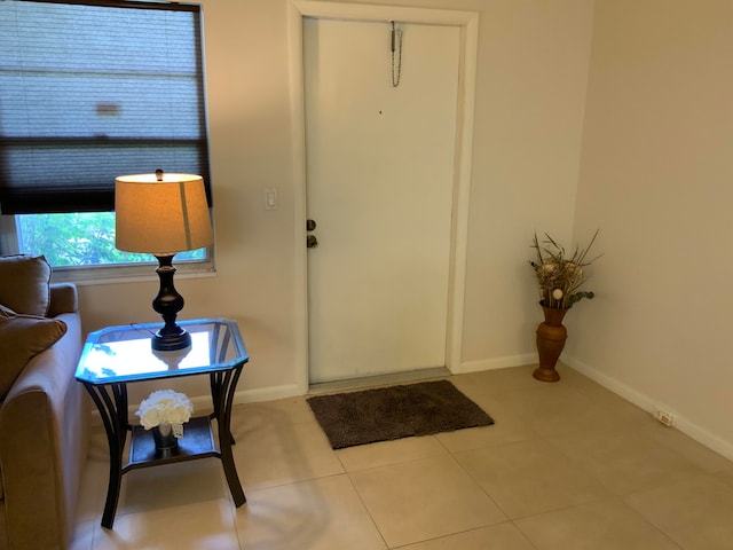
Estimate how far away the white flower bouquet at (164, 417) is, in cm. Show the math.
Edge pixels: (140, 403), (189, 420)
Real size ≈ 20.2 cm
Apparent size = sqrt((189 - 140)^2 + (420 - 403)^2) = 52 px
Focal length ≈ 570 px
Distance from the camera = focal length * real size / apparent size = 570 * 20.2 / 52 = 221.4 cm
